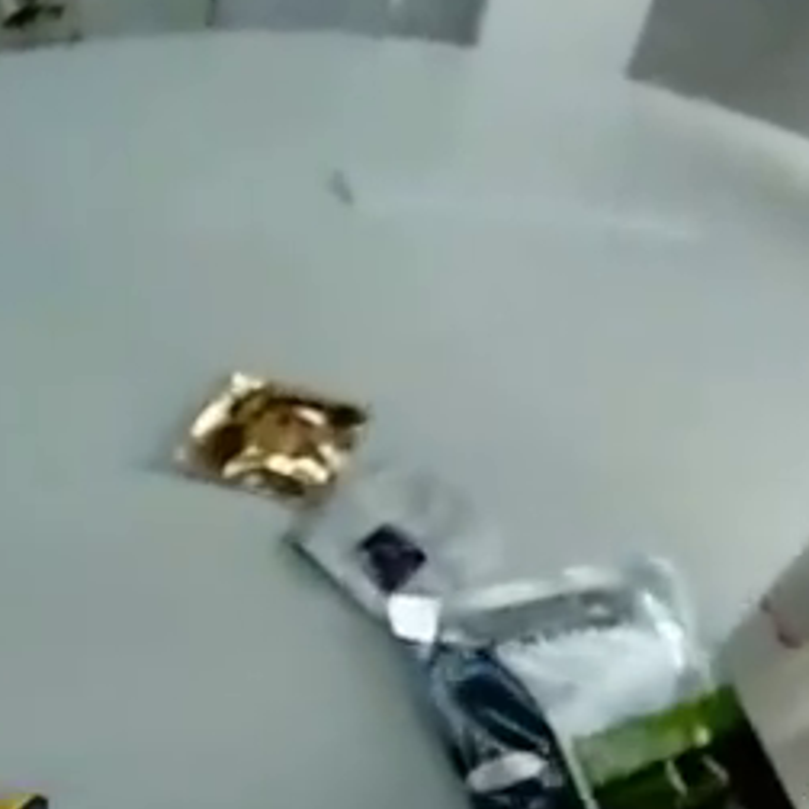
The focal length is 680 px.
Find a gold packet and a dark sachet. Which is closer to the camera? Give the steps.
Gold packet: pixel (268, 431), depth ≈ 27.4 cm
Dark sachet: pixel (617, 797), depth ≈ 19.3 cm
Depths: 19.3 < 27.4
Answer: dark sachet
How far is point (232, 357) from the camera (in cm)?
30.1
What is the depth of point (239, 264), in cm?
35.3
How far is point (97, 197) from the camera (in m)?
0.390
